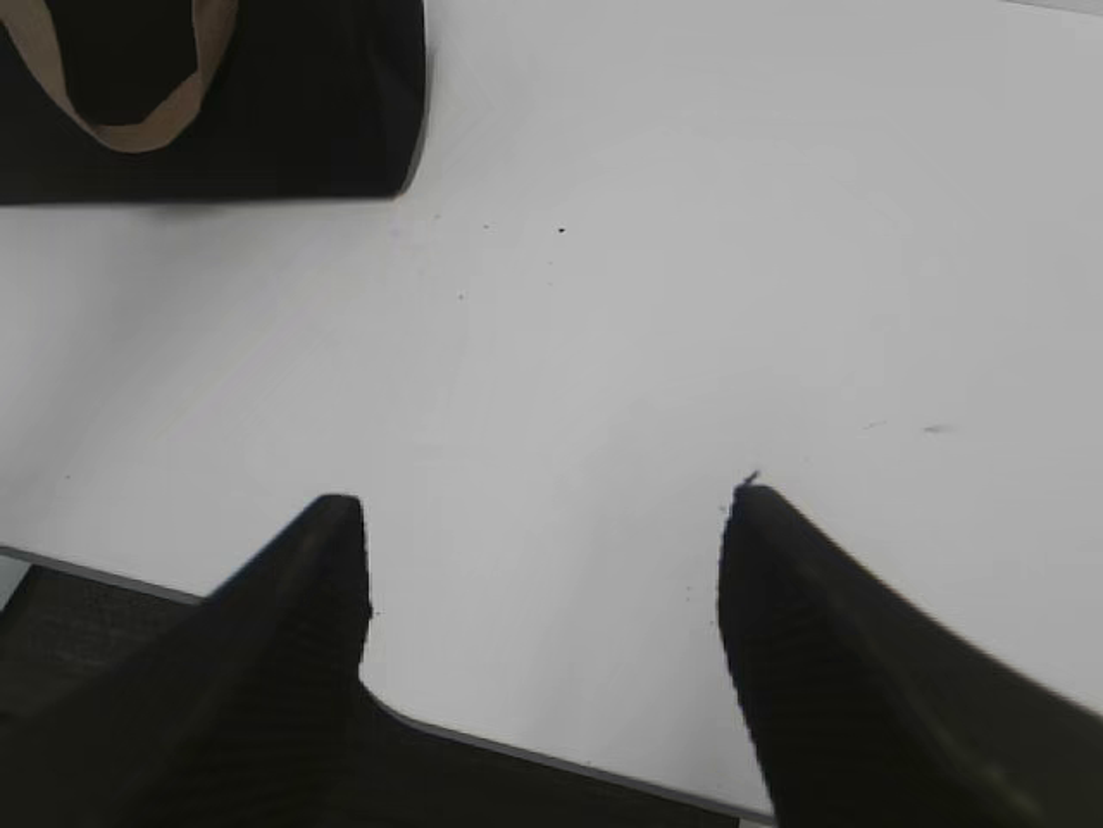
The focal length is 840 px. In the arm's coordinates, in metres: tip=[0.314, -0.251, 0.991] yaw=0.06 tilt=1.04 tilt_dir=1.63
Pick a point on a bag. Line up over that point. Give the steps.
Bag: pixel (242, 106)
Spot straight below the gripper: (543, 812)
Gap right in the image ≈ -0.153 m
Gap up in the image ≈ 0.330 m
Image right, in the arm's axes = (cos(yaw), sin(yaw)) = (cos(0.06), sin(0.06)) = (0.998, 0.060)
Image up, in the arm's axes = (-sin(yaw), cos(yaw)) = (-0.060, 0.998)
Move = gap right * image right + gap up * image up = -0.153 * (0.998, 0.060) + 0.330 * (-0.060, 0.998) = (-0.172, 0.320) m
Goal = tip + move = (0.314, -0.251) + (-0.172, 0.320) = (0.142, 0.069) m
Length of the move = sqrt((-0.172)^2 + 0.320^2) = 0.363 m
Lined up before moving (within 0.02 m)? 0.363 >= 0.02, so no
